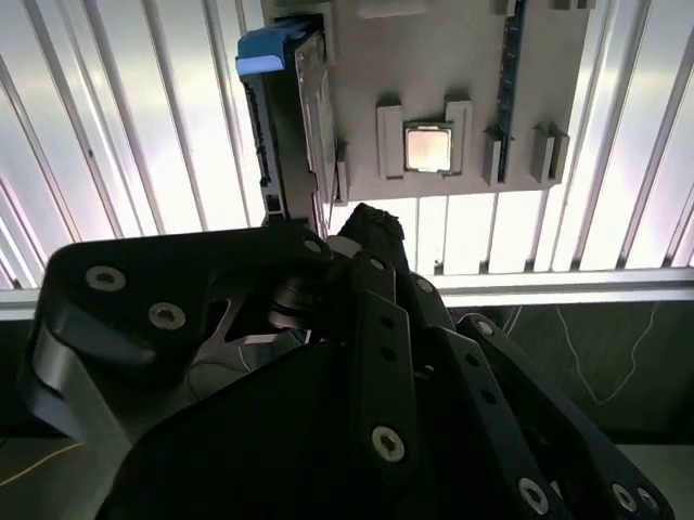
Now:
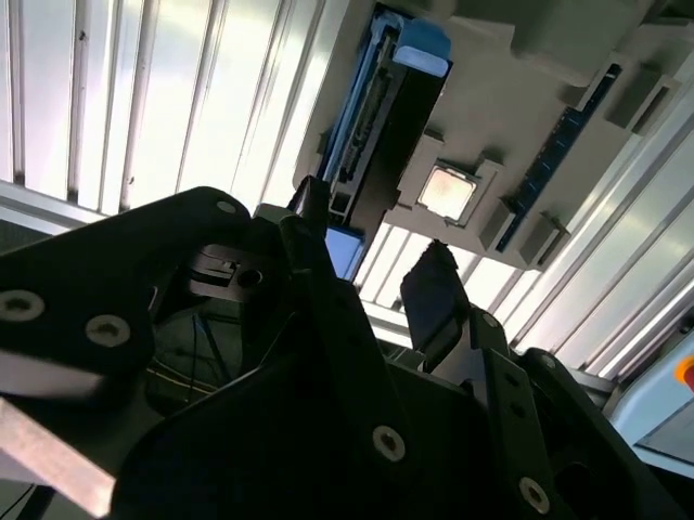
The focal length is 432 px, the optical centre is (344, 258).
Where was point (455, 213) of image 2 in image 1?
[445, 164]
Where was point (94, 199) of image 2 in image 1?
hidden
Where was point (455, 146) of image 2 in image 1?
[415, 103]
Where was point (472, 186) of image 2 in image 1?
[447, 133]
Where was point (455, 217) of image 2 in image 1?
[447, 167]
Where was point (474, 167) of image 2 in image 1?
[443, 114]
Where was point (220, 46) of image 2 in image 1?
[184, 108]
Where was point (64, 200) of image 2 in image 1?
hidden
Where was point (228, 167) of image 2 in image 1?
[237, 207]
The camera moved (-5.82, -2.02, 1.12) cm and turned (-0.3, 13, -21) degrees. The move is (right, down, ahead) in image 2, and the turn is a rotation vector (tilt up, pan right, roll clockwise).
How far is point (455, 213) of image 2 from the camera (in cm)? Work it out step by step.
Same point in image 1: (445, 164)
Lens distortion: small
Corrected for the turn = (445, 164) rotated by (0.3, -13, 21) degrees = (374, 189)
Shift in x = 374 - 455 = -81 px
Pixels from centre = 374 - 344 = 30 px
Depth = (focal length × move right - pixels from centre × move ahead) / shift = (432 × (-5.82) - 30 × 1.12) / (-81) = (-2514.24 - 33.6) / (-81) = -2547.84 / (-81) = 31.5 cm
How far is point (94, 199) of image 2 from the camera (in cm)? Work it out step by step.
Same point in image 1: hidden, so can't triangulate
Depth ≈ 33.8 cm
